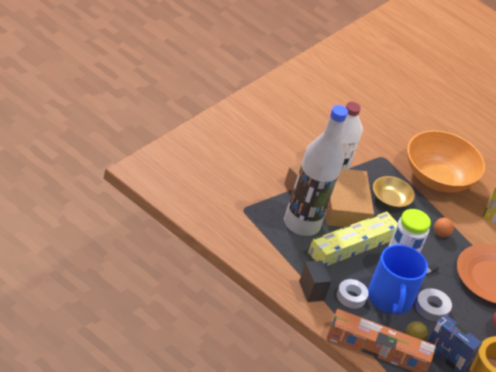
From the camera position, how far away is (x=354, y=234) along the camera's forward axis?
10.184ft

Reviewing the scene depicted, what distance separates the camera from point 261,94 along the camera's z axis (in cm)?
342.2

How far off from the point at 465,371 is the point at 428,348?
8.9cm

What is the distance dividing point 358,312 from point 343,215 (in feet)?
0.761

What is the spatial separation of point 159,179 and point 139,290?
3.575ft

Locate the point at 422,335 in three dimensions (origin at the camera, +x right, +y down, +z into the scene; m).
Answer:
(0.328, 0.280, 2.952)

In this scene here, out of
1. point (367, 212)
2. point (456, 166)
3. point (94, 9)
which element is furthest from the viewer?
point (94, 9)

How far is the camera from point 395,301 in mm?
2999

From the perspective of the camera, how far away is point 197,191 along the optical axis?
315.4 centimetres

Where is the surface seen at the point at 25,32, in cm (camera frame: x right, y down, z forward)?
(-68.9, -47.5, 487.9)

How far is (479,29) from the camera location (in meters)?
3.775

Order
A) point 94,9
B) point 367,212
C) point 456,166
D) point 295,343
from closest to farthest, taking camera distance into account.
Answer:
point 367,212
point 456,166
point 295,343
point 94,9

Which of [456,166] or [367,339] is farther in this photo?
[456,166]

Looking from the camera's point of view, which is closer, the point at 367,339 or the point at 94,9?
the point at 367,339

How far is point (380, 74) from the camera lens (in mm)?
3565

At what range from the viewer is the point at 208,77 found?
4914 millimetres

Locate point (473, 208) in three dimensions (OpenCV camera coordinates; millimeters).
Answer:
(474, 48, 3298)

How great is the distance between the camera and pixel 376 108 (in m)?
3.472

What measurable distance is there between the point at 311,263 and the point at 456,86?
79.0cm

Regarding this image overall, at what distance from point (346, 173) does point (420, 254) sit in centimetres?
28.9

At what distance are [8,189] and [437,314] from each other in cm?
171.2

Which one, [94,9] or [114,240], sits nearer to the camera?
[114,240]

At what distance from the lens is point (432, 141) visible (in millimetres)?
3374
